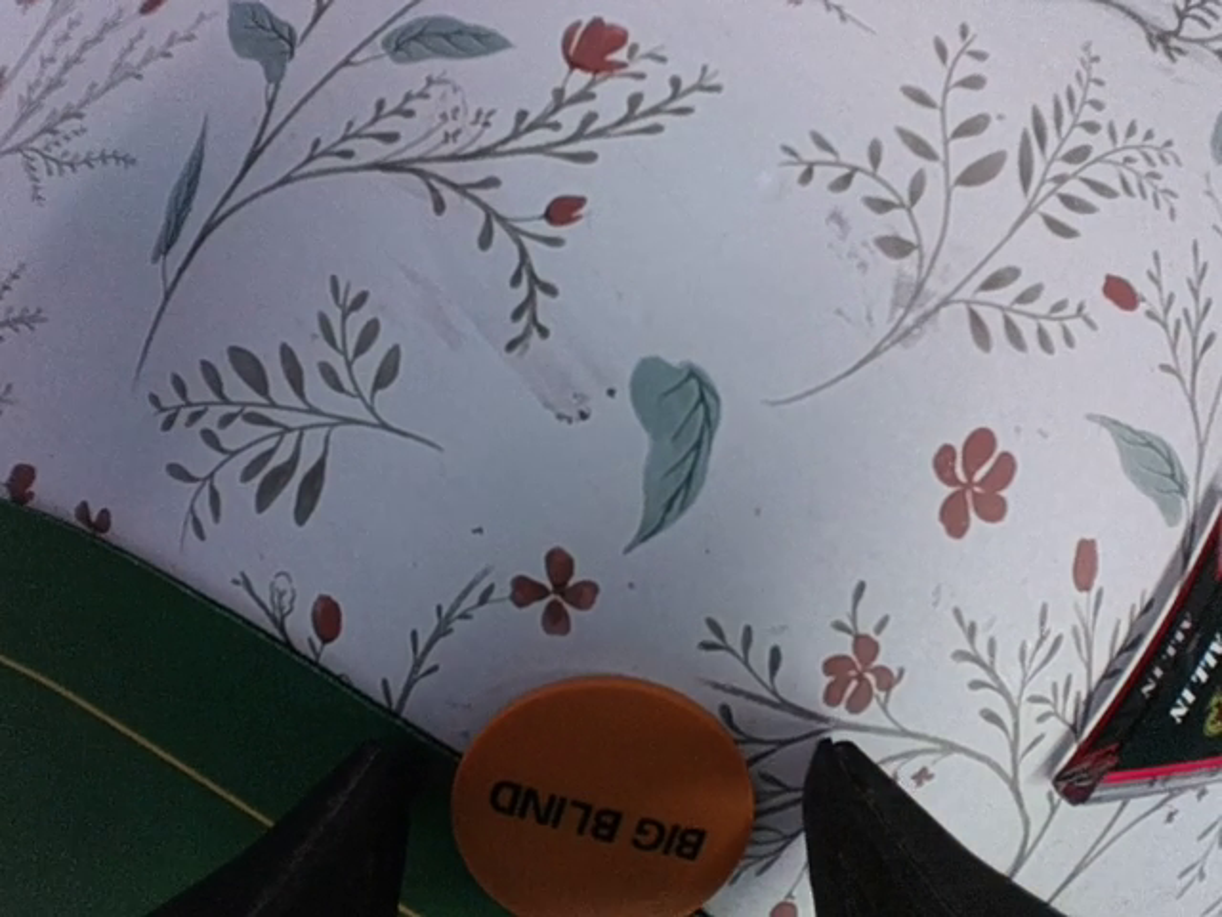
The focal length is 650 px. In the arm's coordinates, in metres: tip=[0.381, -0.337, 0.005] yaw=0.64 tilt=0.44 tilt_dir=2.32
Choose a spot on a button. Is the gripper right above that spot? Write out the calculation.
Button: pixel (602, 812)
Spot straight below the gripper: (608, 779)
Offset right in the image ≈ -0.001 m
Offset up in the image ≈ -0.004 m
Image right, in the arm's axes = (cos(yaw), sin(yaw)) = (cos(0.64), sin(0.64)) = (0.802, 0.597)
Image up, in the arm's axes = (-sin(yaw), cos(yaw)) = (-0.597, 0.802)
Move = offset right · image right + offset up · image up = -0.001 · (0.802, 0.597) + (-0.004) · (-0.597, 0.802) = (0.002, -0.004) m
Goal = tip + move = (0.381, -0.337) + (0.002, -0.004) = (0.383, -0.341) m
Length of the move = √(0.002² + (-0.004)²) = 0.004 m
Lined up (within 0.02 m)? 0.004 < 0.02, so yes
